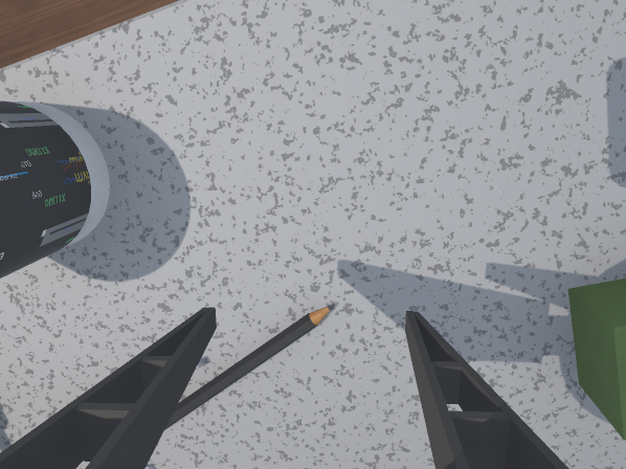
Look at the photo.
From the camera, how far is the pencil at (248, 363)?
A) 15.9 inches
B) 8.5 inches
B) 8.5 inches
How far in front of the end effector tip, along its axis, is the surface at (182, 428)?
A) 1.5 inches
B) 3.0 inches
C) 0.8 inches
B) 3.0 inches
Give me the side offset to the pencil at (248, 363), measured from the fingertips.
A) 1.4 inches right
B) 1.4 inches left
B) 1.4 inches left
